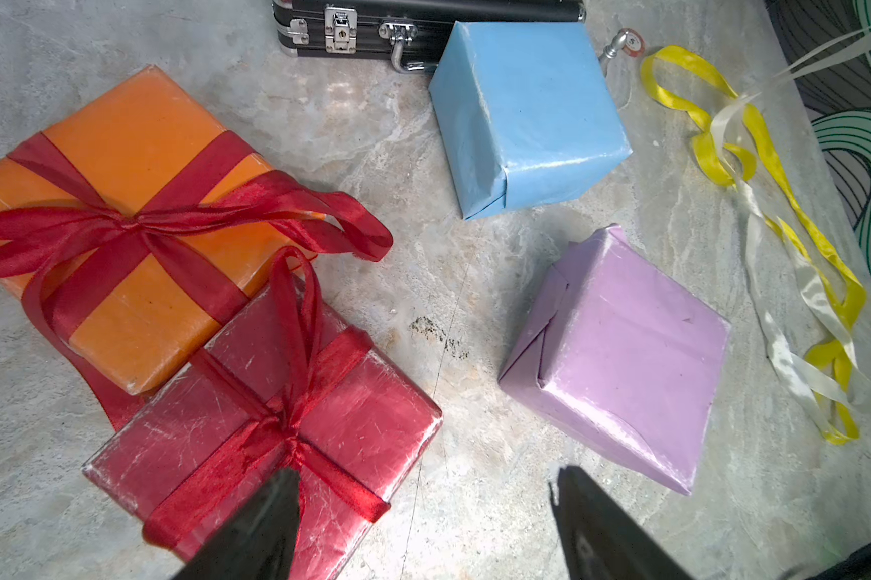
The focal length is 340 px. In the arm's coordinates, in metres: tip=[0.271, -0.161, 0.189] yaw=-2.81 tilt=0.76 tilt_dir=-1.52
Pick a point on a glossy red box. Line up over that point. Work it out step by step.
Glossy red box: at (359, 423)
Spot straight below the gripper: (381, 428)
Offset right in the picture ≈ -0.013 m
Offset up in the picture ≈ 0.003 m
Picture right, in the arm's axes = (cos(yaw), sin(yaw)) = (cos(-2.81), sin(-2.81)) = (-0.946, -0.326)
Picture up, in the arm's axes = (-sin(yaw), cos(yaw)) = (0.326, -0.946)
Move = offset right × picture right + offset up × picture up = -0.013 × (-0.946, -0.326) + 0.003 × (0.326, -0.946) = (0.013, 0.001) m
Goal = tip + move = (0.271, -0.161) + (0.013, 0.001) = (0.284, -0.160) m
Length of the move = √(0.013² + 0.001²) = 0.013 m
Lined up before the move (within 0.02 m)? 0.013 < 0.02, so yes
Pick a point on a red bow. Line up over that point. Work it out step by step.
Red bow: at (286, 433)
Spot straight below the gripper: (381, 428)
Offset right in the picture ≈ -0.051 m
Offset up in the picture ≈ 0.000 m
Picture right, in the arm's axes = (cos(yaw), sin(yaw)) = (cos(-2.81), sin(-2.81)) = (-0.946, -0.326)
Picture up, in the arm's axes = (-sin(yaw), cos(yaw)) = (0.326, -0.946)
Move = offset right × picture right + offset up × picture up = -0.051 × (-0.946, -0.326) + 0.000 × (0.326, -0.946) = (0.048, 0.017) m
Goal = tip + move = (0.271, -0.161) + (0.048, 0.017) = (0.319, -0.144) m
Length of the move = √(0.048² + 0.017²) = 0.051 m
Lined up before the move (within 0.02 m)? 0.051 ≥ 0.02, so no
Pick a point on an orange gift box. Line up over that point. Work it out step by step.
Orange gift box: at (124, 136)
Spot straight below the gripper: (381, 428)
Offset right in the picture ≈ -0.152 m
Offset up in the picture ≈ 0.154 m
Picture right, in the arm's axes = (cos(yaw), sin(yaw)) = (cos(-2.81), sin(-2.81)) = (-0.946, -0.326)
Picture up, in the arm's axes = (-sin(yaw), cos(yaw)) = (0.326, -0.946)
Move = offset right × picture right + offset up × picture up = -0.152 × (-0.946, -0.326) + 0.154 × (0.326, -0.946) = (0.194, -0.096) m
Goal = tip + move = (0.271, -0.161) + (0.194, -0.096) = (0.465, -0.257) m
Length of the move = √(0.194² + (-0.096)²) = 0.216 m
Lined up before the move (within 0.02 m)? 0.216 ≥ 0.02, so no
